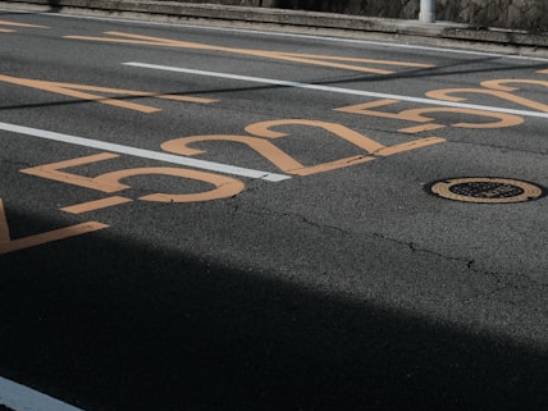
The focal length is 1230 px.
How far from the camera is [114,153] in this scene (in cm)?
956

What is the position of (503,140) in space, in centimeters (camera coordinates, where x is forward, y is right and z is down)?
(997, 188, -53)

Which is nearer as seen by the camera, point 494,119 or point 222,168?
point 222,168

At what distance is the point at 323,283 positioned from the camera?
20.5 ft

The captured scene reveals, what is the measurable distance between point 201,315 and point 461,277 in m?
1.42

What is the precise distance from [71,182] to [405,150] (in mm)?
2631

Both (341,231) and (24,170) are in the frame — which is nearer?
(341,231)

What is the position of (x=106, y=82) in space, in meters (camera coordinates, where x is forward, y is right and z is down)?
(13.38, -1.81, -1.33)

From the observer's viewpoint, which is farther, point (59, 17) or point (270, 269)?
point (59, 17)

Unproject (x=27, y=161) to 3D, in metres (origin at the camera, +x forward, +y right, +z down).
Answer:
(9.26, -1.83, -0.33)

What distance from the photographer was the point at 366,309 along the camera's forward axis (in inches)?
230

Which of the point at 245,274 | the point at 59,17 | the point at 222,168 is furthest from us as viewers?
the point at 59,17

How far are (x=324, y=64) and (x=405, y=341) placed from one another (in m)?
9.99

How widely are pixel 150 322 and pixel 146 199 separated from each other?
2423 mm

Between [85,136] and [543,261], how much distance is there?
4.81 m

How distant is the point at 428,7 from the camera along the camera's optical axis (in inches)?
730

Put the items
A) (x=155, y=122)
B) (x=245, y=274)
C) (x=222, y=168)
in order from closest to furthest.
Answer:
(x=245, y=274)
(x=222, y=168)
(x=155, y=122)

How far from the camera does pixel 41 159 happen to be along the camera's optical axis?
30.7 ft

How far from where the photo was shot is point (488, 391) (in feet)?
15.9

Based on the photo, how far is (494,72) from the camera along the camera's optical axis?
14.6 m

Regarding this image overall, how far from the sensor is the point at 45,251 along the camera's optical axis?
688 centimetres

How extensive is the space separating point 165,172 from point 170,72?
18.3ft

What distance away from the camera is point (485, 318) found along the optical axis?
5702mm
